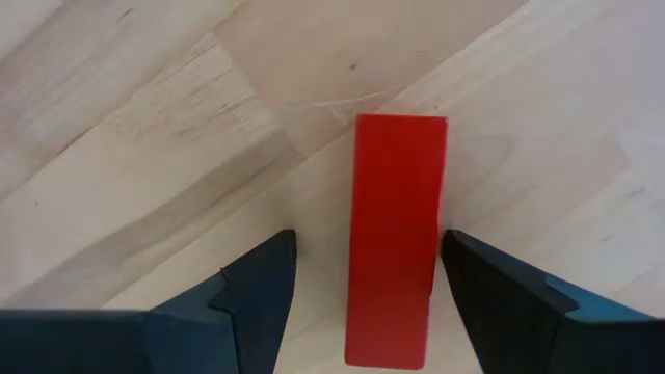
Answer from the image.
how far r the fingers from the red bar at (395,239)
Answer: About 18 millimetres
